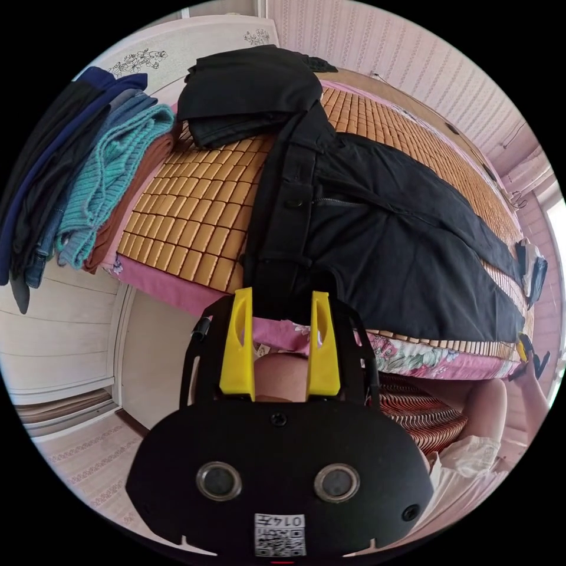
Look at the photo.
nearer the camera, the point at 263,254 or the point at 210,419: the point at 210,419
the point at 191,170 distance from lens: 236 millimetres
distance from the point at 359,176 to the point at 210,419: 317 millimetres
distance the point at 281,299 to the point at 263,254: 55 millimetres
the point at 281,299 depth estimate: 187 millimetres
